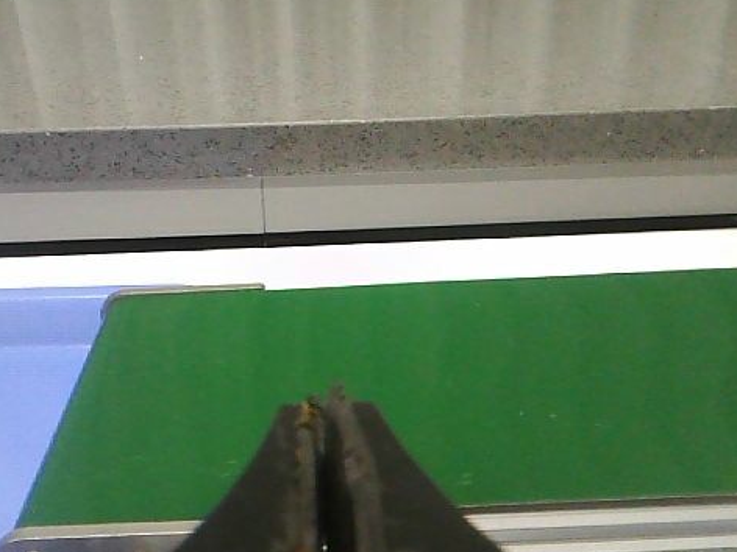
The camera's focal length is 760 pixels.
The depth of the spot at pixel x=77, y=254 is 56.6 cm.
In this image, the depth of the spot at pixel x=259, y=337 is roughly 34.1 cm.
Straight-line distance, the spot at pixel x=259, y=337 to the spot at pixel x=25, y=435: 13.9 cm.
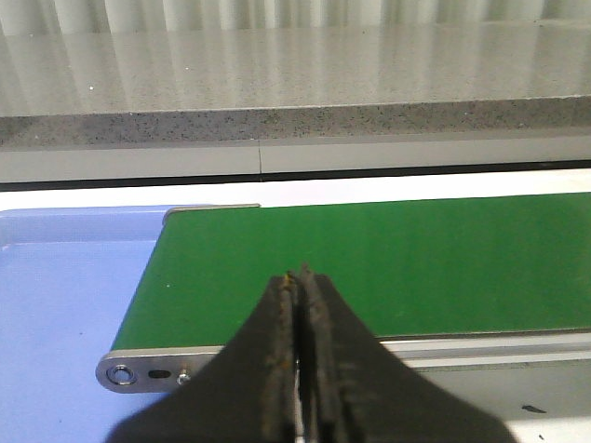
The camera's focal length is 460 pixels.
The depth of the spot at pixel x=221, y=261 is 31.9 cm.
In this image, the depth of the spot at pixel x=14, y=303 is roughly 38.7 cm.
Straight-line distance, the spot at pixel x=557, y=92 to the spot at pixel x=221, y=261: 45.0 cm.
